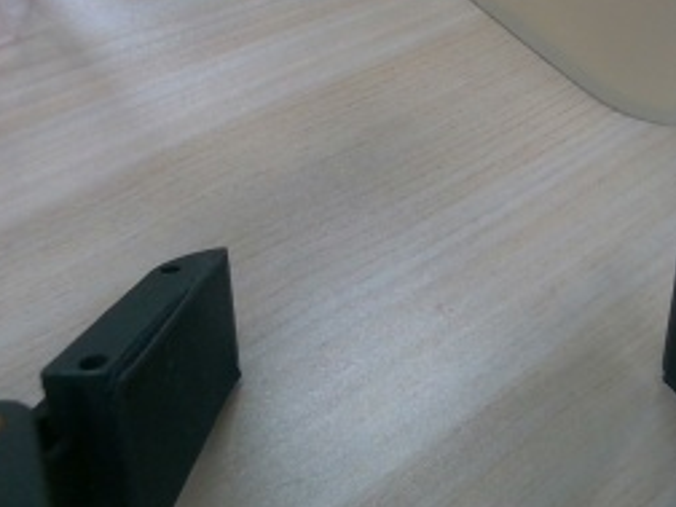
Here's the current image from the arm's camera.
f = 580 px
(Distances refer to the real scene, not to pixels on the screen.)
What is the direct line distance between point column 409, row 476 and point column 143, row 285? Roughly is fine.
around 2 inches

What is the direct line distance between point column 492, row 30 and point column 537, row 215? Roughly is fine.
around 2 inches

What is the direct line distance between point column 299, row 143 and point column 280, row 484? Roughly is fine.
around 3 inches

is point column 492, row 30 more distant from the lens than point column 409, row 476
yes

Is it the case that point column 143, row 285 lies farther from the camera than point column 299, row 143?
no

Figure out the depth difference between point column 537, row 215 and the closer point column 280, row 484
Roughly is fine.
around 1 inch

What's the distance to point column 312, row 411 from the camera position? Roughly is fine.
around 4 inches

